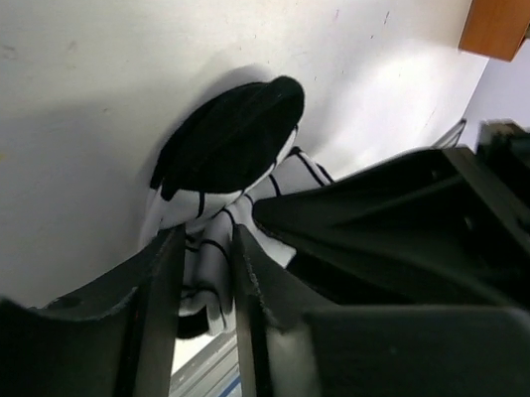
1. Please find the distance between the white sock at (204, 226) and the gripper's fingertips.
0.5 centimetres
